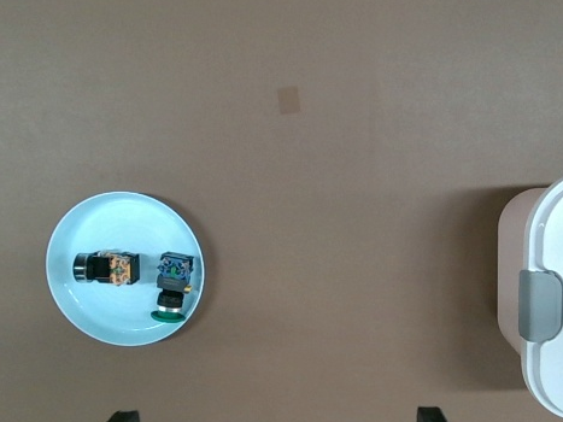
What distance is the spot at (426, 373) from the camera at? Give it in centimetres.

56.1

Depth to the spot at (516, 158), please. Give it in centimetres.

53.6

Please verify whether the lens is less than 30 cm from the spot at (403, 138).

no

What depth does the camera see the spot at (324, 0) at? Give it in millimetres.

535

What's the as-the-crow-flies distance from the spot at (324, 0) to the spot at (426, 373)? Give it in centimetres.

45.8

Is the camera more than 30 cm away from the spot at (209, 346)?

yes

